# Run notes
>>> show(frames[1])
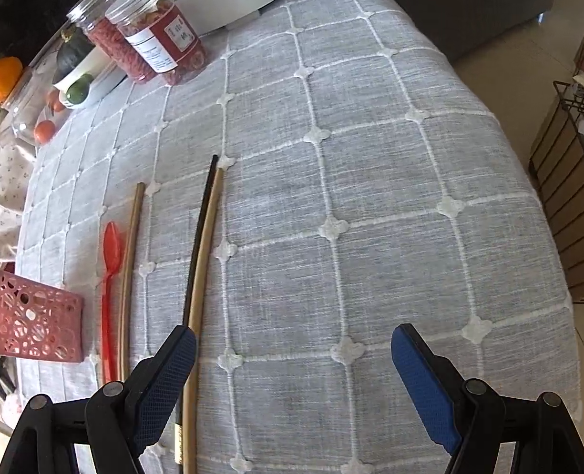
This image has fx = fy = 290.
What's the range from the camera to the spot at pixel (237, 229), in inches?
7.6
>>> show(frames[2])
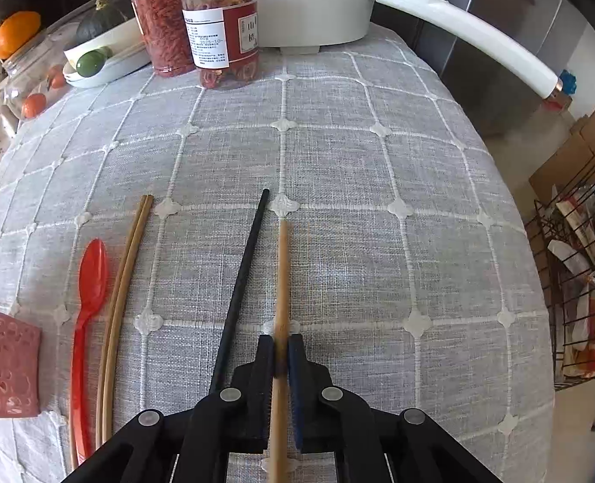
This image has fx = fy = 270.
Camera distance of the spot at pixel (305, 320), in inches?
5.0
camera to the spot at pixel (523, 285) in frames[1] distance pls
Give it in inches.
4.9
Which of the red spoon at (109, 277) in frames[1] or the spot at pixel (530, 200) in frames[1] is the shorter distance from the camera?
spot at pixel (530, 200) in frames[1]
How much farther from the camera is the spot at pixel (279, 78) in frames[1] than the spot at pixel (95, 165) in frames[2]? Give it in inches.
2.3
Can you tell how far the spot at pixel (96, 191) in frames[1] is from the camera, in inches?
10.4
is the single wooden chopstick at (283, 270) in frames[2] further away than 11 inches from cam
no
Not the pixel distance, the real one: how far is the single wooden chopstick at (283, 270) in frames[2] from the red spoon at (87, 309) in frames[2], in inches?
4.8
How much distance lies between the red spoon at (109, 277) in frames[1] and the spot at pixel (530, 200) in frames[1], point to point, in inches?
12.7
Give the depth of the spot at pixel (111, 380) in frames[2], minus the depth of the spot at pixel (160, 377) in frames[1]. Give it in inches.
1.0
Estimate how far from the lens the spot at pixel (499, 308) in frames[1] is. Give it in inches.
5.0
